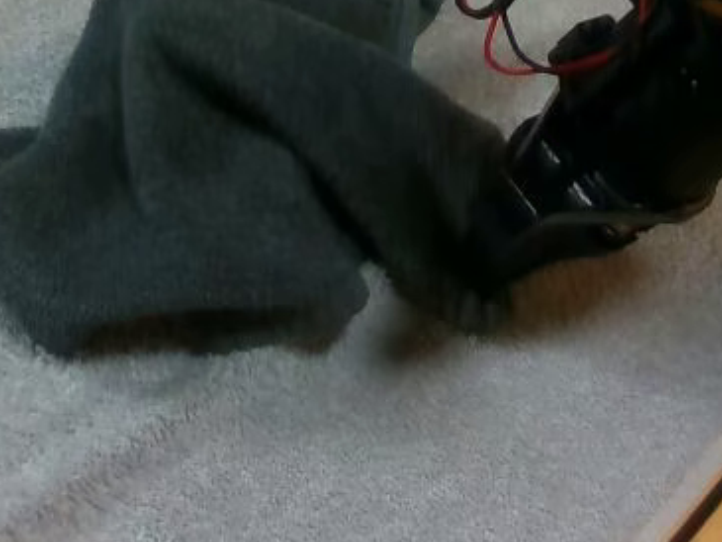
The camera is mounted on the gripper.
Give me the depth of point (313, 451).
The depth is 410 mm.

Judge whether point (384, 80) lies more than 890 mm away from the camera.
Nope

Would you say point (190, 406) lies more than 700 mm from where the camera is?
Nope

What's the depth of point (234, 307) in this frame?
Approximately 427 mm.

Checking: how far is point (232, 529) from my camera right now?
It's roughly 386 mm from the lens.

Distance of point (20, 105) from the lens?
I'd say 459 mm.

